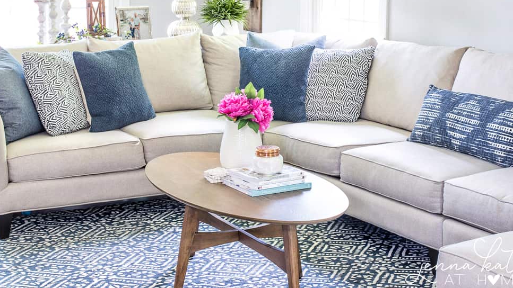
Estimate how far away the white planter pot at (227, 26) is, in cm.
559.4
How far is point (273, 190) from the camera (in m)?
3.002
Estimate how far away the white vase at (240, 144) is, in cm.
323.6
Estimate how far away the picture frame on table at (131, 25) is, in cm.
526.2
